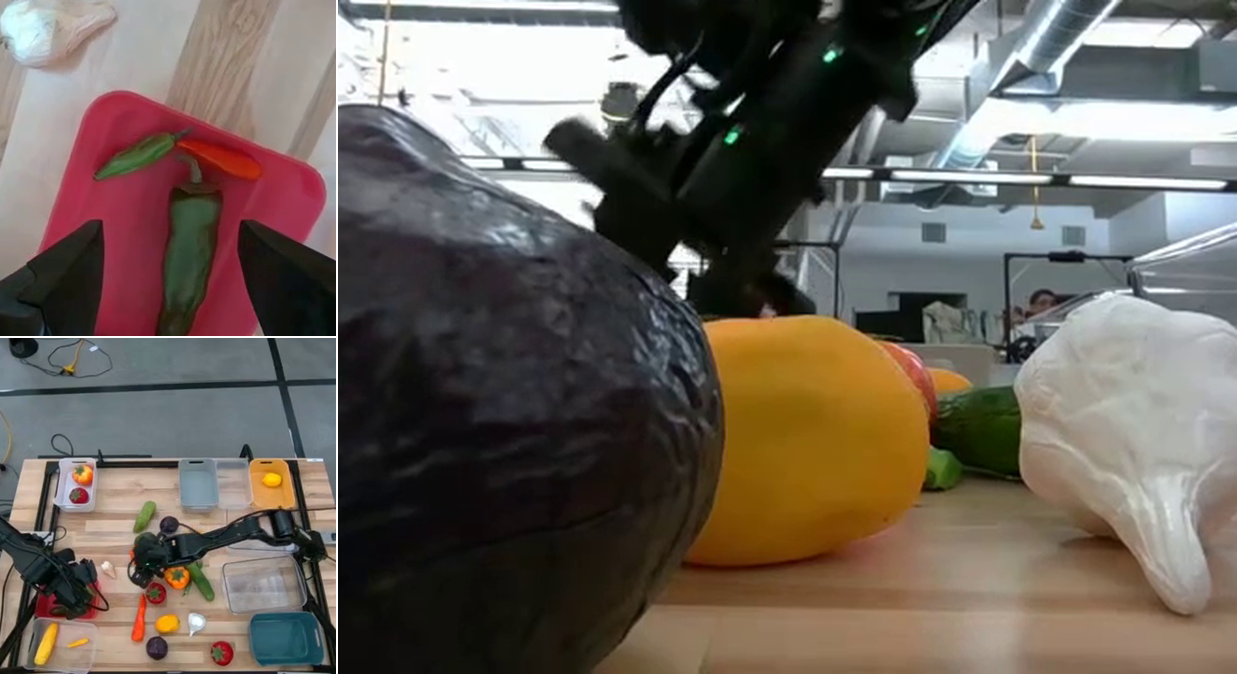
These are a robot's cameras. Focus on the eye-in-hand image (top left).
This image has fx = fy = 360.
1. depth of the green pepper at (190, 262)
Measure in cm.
22 cm
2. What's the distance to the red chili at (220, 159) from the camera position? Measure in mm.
228 mm
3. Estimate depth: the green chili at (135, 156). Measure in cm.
22 cm
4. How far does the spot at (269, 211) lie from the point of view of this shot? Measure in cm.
22 cm
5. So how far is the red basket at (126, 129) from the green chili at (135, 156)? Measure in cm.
2 cm
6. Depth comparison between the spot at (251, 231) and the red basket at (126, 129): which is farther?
the red basket at (126, 129)
